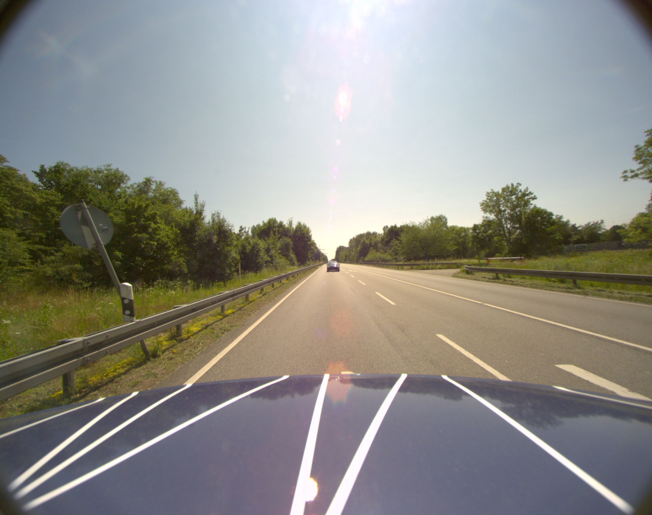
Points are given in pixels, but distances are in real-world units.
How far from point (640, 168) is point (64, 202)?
48.4 meters

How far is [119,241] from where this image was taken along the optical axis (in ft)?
55.5

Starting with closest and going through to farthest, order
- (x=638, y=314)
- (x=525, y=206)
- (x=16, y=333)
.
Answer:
(x=16, y=333) < (x=638, y=314) < (x=525, y=206)

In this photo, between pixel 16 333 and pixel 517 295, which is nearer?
pixel 16 333

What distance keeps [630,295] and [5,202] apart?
32460 millimetres

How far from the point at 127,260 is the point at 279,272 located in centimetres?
1237

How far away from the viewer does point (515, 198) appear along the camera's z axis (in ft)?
127

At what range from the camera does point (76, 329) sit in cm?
499

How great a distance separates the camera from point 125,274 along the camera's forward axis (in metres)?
14.6

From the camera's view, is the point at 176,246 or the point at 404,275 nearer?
the point at 176,246

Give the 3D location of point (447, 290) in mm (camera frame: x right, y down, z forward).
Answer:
(5865, 1502, 11186)

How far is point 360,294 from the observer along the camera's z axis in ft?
36.0

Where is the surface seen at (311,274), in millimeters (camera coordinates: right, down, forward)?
(-1704, 1640, 25310)

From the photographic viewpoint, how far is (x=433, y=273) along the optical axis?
72.1ft

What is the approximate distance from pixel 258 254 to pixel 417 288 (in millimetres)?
15629

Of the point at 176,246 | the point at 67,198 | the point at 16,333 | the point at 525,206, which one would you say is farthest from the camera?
the point at 525,206

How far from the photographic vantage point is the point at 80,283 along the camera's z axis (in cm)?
1257

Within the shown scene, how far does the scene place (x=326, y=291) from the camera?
12327 millimetres

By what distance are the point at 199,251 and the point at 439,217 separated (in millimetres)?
45785

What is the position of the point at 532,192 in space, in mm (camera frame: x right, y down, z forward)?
(33994, -11215, 37898)

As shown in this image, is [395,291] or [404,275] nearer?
[395,291]

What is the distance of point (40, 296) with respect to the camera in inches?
443

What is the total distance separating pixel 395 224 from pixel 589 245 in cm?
5189
